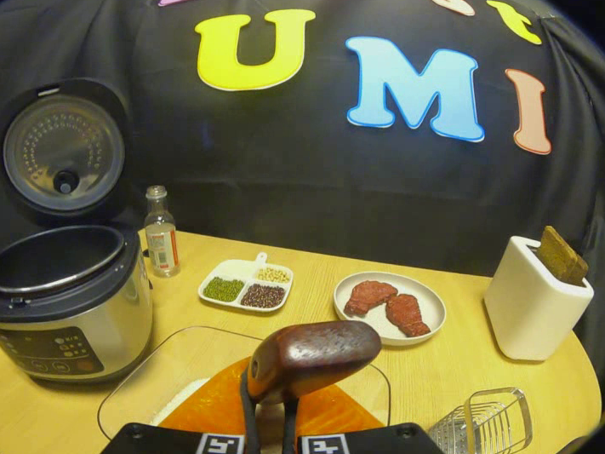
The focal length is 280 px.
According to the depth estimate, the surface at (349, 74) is fifty-seven centimetres from the camera.
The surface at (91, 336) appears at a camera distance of eighteen centimetres.
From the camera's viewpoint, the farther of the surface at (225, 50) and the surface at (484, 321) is the surface at (225, 50).
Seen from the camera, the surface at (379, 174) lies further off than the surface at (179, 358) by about thirty-four centimetres.
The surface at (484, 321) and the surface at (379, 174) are forty-four centimetres apart.
